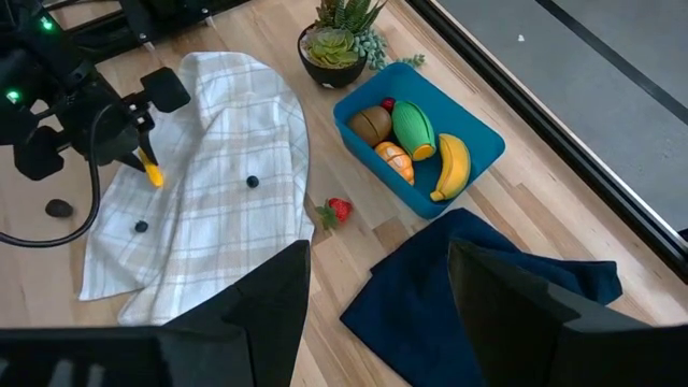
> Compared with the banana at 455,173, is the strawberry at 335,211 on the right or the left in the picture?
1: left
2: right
1: left
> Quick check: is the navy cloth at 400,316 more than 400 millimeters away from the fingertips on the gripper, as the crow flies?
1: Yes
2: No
2: No
